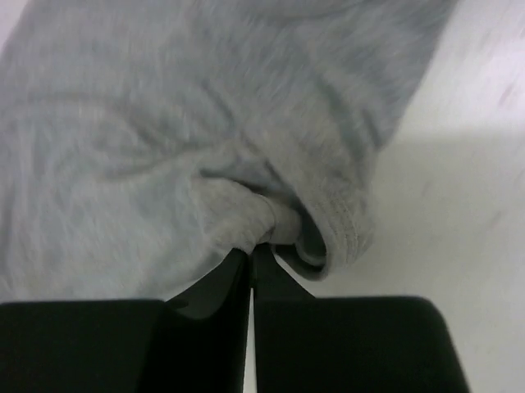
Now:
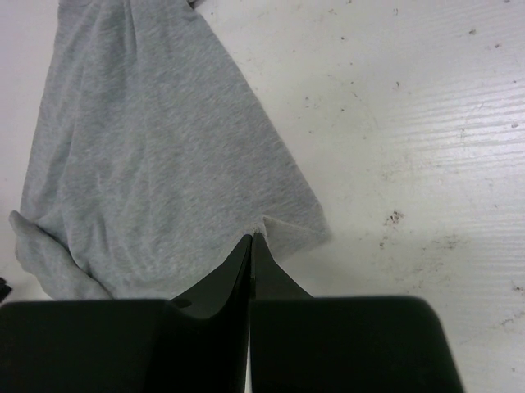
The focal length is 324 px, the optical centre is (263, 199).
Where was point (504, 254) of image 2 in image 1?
out of view
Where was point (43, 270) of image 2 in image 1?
hidden
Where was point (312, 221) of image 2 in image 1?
hidden
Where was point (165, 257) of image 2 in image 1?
hidden
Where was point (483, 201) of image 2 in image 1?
out of view
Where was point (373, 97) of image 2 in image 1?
out of view
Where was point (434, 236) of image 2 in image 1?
out of view
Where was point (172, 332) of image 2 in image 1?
on the gripper
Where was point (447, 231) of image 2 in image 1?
out of view
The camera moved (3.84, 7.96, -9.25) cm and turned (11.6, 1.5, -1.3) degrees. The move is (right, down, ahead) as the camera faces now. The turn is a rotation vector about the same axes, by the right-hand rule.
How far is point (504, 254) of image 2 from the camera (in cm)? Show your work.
Same point in image 1: out of view, so can't triangulate
Depth by eye ~ 16.5 cm
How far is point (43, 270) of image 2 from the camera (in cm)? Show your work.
Same point in image 1: hidden, so can't triangulate
Depth by eye ~ 36.7 cm
